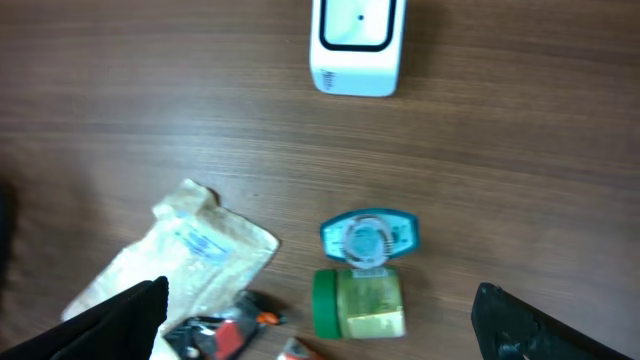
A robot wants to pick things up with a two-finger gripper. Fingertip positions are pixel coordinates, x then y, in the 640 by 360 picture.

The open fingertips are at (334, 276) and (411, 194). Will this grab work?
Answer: Yes

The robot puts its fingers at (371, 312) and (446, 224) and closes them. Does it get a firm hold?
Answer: No

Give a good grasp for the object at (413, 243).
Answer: [[366, 195], [372, 278]]

